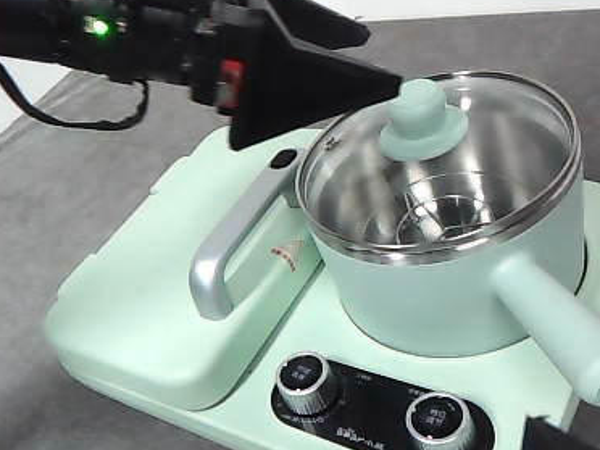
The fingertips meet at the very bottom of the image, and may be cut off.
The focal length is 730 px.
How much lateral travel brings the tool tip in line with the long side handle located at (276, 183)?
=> 1.7cm right.
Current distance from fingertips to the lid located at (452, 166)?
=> About 32.9cm.
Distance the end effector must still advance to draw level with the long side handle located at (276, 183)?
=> About 37.1cm.
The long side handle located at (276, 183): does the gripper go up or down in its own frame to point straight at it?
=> Down.
